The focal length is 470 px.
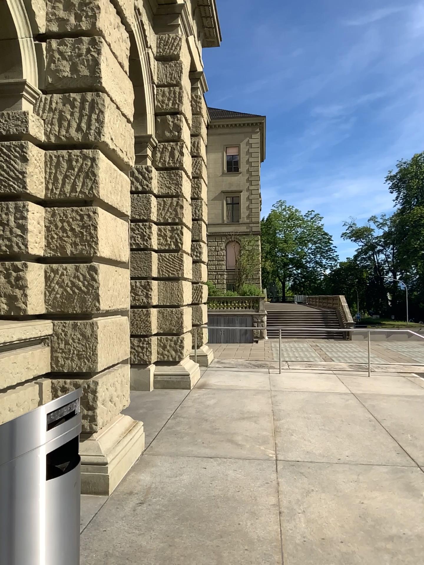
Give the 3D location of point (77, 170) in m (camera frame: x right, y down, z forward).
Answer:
(-1.20, -0.95, 4.21)

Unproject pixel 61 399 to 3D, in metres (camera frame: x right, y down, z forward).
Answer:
(-0.70, 0.58, 2.20)

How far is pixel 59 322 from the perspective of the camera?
4.12 m

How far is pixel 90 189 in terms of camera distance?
4.20 m

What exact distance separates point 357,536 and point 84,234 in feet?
10.4

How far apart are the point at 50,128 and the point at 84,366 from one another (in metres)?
2.14

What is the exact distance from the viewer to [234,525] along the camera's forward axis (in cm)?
334

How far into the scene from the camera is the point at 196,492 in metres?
3.83

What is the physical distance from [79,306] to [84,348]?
37cm

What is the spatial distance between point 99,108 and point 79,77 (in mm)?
340

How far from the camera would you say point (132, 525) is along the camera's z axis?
336 cm

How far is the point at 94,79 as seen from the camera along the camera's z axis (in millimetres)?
4227

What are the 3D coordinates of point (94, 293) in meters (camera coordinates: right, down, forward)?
(-1.04, 0.15, 4.21)

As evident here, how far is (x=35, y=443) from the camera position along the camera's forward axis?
5.61 feet

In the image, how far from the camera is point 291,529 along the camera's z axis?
3281mm

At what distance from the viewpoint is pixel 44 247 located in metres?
4.12
